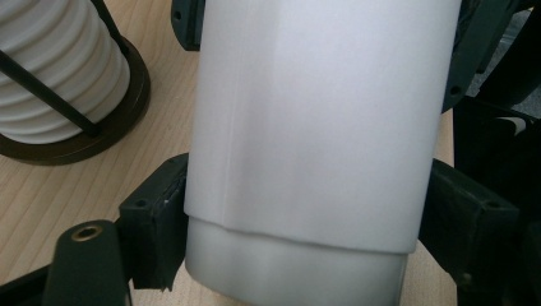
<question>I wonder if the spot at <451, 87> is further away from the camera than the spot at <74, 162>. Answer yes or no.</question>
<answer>no</answer>
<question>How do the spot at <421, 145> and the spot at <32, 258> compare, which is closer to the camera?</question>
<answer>Weighing the spot at <421, 145> against the spot at <32, 258> for camera distance, the nearer is the spot at <421, 145>.</answer>
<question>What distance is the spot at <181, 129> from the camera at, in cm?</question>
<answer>The spot at <181, 129> has a depth from the camera of 18.4 cm.</answer>
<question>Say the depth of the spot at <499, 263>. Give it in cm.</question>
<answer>The distance between the camera and the spot at <499, 263> comes out to 6.1 cm.</answer>
